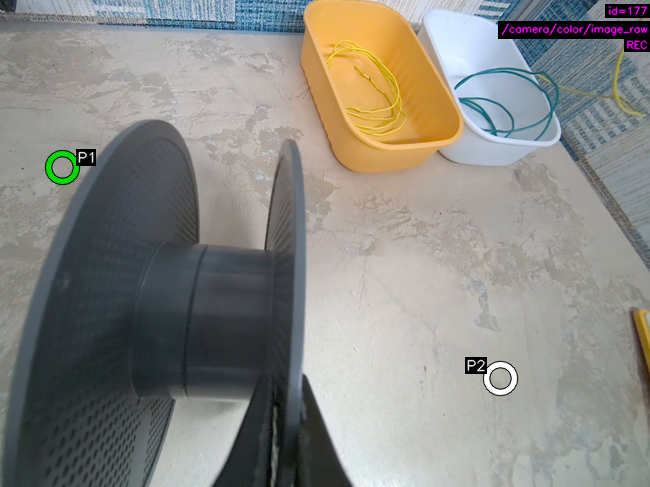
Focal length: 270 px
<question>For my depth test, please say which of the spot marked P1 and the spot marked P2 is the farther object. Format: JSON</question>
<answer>{"estimate": "spot marked P2"}</answer>
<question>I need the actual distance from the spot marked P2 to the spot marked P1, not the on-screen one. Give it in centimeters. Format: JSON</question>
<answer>{"estimate_cm": 51.0}</answer>
